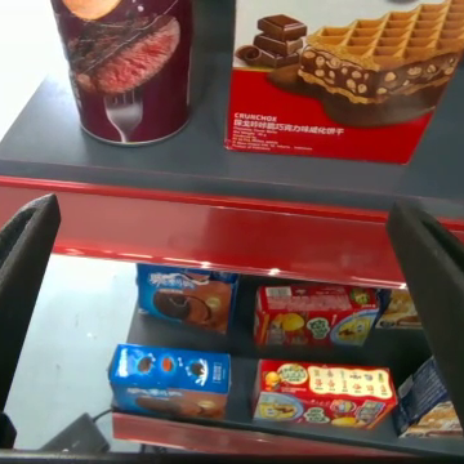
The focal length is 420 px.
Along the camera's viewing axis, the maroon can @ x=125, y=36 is 0.193 m out.
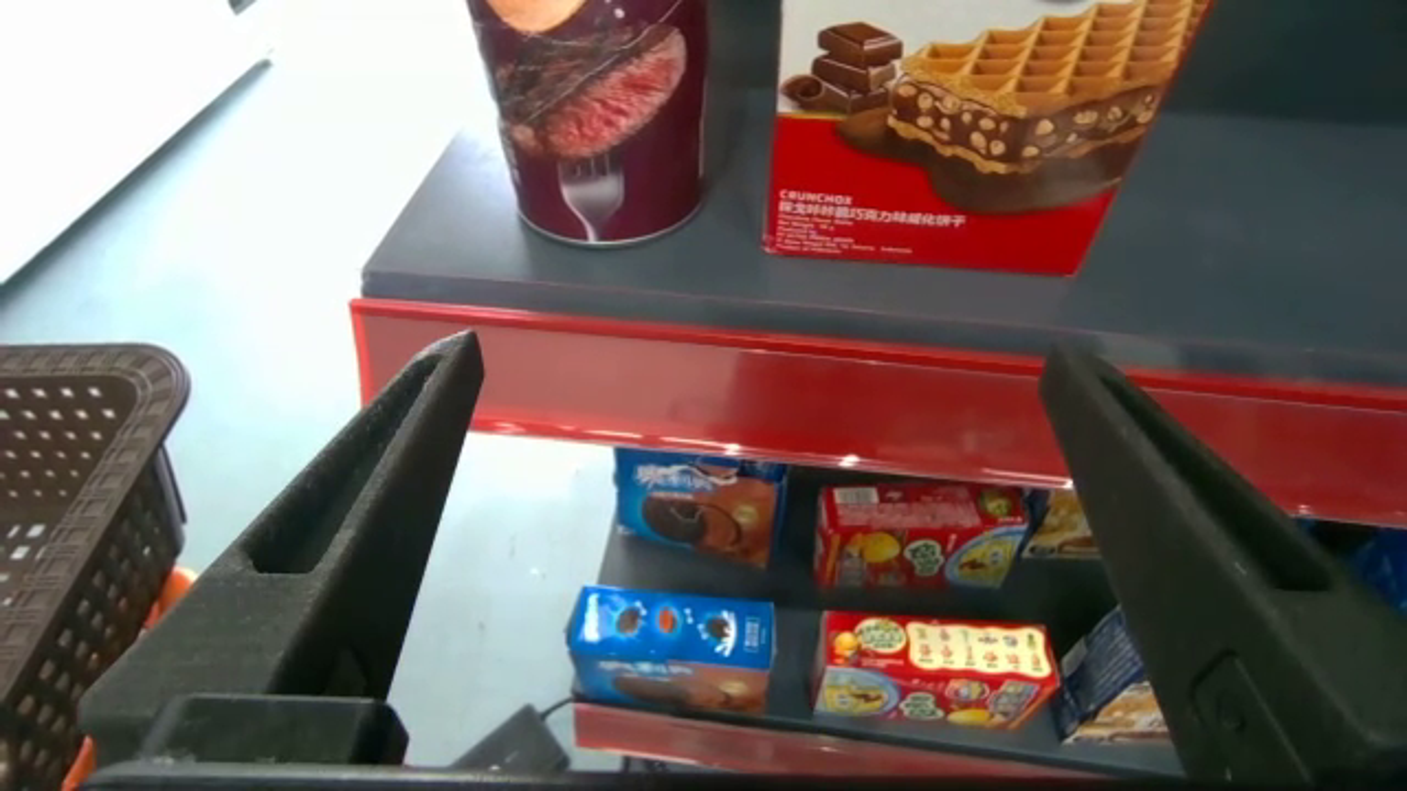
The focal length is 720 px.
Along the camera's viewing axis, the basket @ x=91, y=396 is 0.284 m out.
